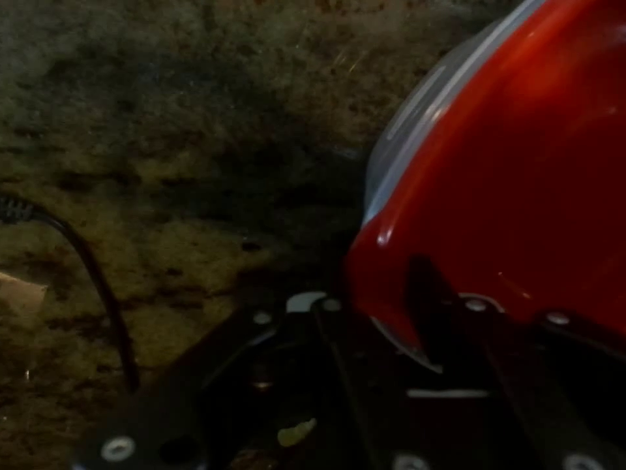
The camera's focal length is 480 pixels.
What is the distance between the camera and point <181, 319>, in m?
0.263 metres
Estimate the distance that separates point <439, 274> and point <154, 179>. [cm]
14.3 centimetres
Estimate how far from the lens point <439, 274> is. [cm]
15.2 centimetres
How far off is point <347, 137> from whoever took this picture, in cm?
24.4 centimetres
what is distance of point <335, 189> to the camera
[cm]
25.5 centimetres
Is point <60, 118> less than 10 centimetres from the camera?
No
